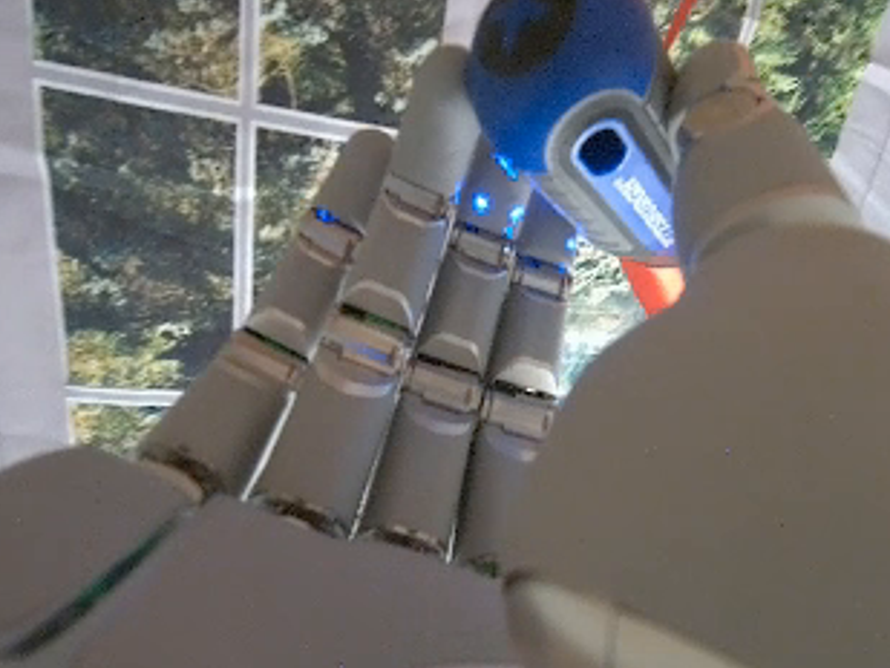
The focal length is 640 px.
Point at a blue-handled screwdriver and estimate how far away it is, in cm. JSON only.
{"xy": [577, 61], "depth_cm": 9.9}
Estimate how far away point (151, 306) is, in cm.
44.6
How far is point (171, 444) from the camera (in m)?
0.09
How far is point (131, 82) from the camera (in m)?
0.39
